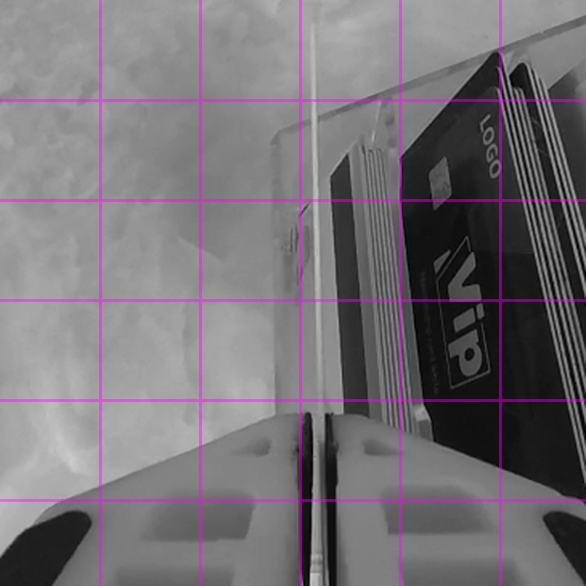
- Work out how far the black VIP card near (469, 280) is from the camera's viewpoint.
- About 13.4 cm.
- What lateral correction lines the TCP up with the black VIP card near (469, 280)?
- 3.2 cm right.
